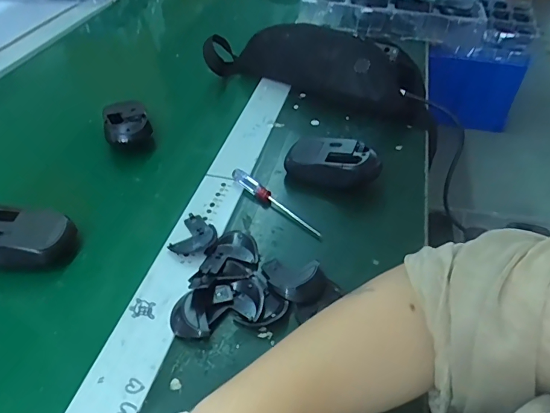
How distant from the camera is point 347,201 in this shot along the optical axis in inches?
18.13

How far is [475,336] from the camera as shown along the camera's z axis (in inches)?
9.81

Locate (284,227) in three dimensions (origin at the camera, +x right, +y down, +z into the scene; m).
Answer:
(0.010, 0.022, 0.429)

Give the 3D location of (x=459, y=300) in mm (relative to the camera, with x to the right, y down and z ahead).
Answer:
(113, 58, 260)

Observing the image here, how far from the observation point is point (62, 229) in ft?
1.309

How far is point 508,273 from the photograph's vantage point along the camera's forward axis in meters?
0.253

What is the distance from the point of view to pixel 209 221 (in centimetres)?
43.4

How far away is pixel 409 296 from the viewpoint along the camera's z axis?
0.925 ft

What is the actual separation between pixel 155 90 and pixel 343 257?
2.648ft

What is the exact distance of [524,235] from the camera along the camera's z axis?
0.282m

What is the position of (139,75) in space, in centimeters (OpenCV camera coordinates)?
(-32.1, -31.0, 100.5)

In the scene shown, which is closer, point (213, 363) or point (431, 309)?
point (431, 309)

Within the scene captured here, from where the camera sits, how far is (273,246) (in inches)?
16.14

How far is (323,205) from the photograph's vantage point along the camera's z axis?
0.461 metres

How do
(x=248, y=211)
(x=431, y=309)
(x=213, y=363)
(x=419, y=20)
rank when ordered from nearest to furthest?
(x=431, y=309)
(x=213, y=363)
(x=248, y=211)
(x=419, y=20)

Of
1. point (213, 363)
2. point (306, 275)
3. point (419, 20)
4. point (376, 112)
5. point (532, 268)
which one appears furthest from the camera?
point (419, 20)

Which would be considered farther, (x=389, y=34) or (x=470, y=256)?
(x=389, y=34)

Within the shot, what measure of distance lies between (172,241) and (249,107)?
0.810 feet

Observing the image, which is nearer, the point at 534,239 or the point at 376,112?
the point at 534,239

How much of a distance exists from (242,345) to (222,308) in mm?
36

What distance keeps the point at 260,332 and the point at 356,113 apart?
34.3 cm

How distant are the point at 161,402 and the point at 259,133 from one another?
344 millimetres

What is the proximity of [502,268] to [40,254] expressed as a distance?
373mm
